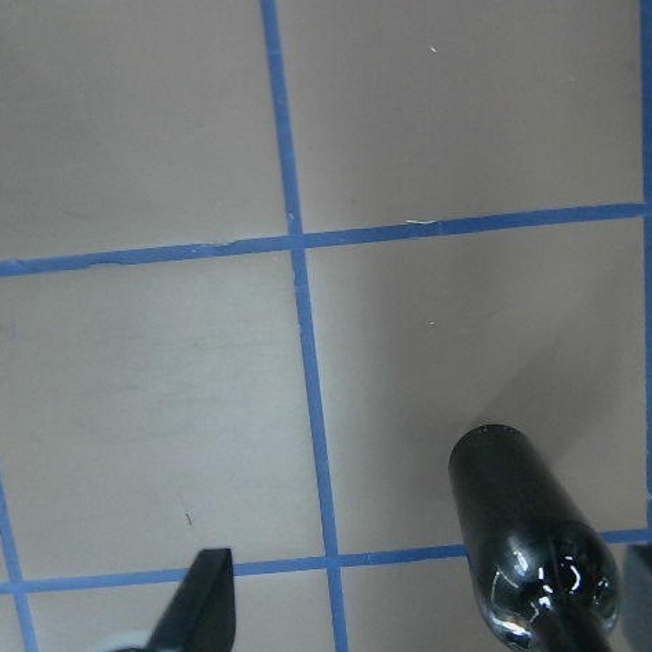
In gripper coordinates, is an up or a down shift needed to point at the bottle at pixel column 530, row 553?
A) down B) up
A
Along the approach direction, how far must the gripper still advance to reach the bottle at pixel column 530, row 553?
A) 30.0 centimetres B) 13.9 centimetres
B
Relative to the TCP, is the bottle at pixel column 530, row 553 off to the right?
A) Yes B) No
A
